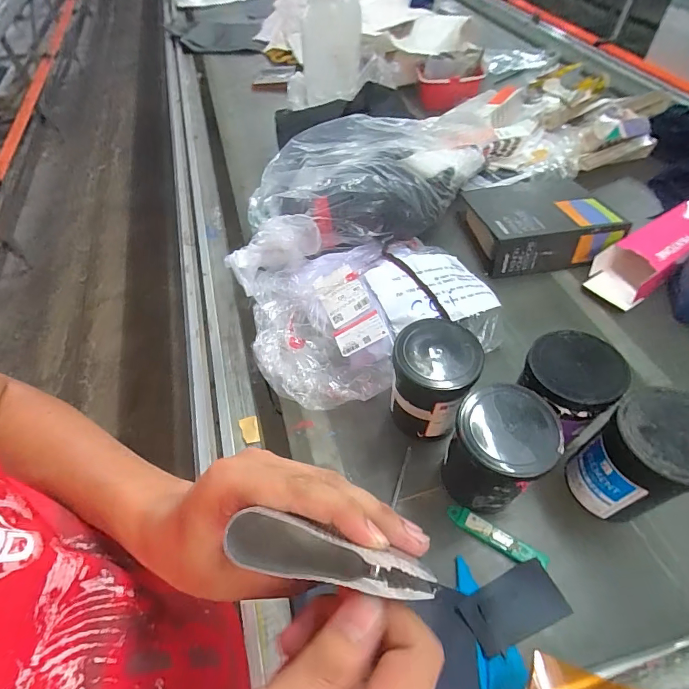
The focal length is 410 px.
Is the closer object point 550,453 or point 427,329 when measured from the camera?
point 550,453

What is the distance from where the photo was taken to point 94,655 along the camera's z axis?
22.3 centimetres

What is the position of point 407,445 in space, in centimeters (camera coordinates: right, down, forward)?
(9.1, 14.7, 59.3)

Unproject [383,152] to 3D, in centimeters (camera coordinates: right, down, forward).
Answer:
(7.9, -39.2, 83.5)

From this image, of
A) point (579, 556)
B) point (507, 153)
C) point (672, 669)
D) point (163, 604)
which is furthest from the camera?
point (507, 153)

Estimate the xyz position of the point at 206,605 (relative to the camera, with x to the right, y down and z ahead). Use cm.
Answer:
(-10.6, 20.2, 31.6)

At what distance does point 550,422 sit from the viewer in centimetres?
44.1

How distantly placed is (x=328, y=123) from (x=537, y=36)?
3.095 ft

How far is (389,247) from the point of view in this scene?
736 millimetres

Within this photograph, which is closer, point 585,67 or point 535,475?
point 535,475

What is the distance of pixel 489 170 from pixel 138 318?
4.827 ft

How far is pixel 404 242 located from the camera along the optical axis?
75.0 cm

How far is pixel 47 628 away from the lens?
0.207m

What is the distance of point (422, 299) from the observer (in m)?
0.644

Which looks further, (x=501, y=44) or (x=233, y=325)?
(x=501, y=44)

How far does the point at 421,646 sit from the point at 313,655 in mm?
43

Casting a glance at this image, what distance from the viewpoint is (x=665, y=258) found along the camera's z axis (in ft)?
2.299

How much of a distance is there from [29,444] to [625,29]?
2913mm

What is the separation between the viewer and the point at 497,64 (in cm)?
124.0

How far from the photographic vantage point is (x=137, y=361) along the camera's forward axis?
1.679 metres

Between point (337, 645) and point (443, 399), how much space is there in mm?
361

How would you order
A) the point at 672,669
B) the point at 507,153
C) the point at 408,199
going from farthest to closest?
the point at 507,153 → the point at 408,199 → the point at 672,669

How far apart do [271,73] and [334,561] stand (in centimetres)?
154.5
